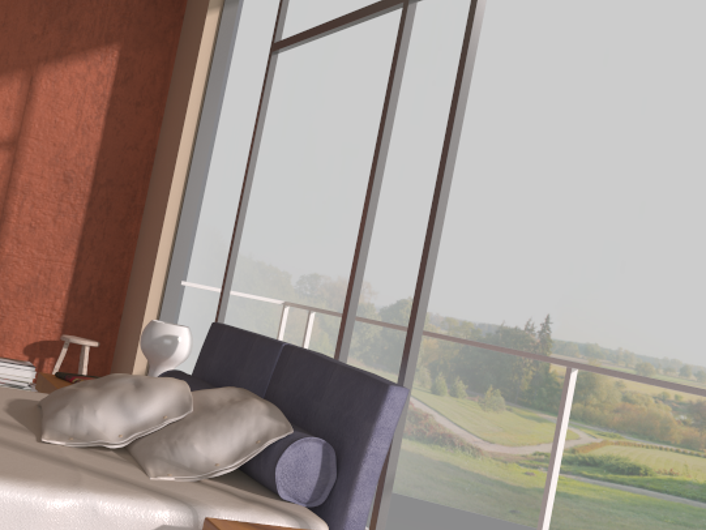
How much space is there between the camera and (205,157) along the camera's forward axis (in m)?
6.99

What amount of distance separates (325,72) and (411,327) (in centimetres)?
2117

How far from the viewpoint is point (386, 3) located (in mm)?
4824

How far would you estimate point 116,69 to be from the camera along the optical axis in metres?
7.35

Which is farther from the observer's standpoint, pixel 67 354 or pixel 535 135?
pixel 535 135

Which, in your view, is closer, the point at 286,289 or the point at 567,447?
the point at 567,447

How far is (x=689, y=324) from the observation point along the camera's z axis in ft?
73.4

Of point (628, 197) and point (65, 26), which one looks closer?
point (65, 26)

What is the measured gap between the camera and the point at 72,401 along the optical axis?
139 inches

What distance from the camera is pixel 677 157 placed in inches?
894

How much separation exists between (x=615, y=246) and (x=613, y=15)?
4645 millimetres

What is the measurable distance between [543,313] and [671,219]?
3.05 metres

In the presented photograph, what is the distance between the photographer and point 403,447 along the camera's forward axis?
2360cm

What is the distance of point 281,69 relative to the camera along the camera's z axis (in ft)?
82.1

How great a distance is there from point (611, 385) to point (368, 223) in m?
19.0

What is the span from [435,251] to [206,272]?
21.3m

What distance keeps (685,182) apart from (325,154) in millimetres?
7313

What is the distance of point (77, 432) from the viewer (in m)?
3.38

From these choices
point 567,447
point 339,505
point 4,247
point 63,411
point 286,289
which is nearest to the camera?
point 339,505

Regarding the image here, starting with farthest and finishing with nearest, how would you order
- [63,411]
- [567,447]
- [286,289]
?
[286,289] → [567,447] → [63,411]

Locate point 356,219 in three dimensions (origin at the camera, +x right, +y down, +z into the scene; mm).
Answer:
(78, -948, 24278)

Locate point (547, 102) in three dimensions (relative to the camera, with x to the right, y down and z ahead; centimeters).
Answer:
(392, -328, 2347)

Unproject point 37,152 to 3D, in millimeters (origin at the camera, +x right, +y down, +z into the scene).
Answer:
(-1983, -709, 7174)
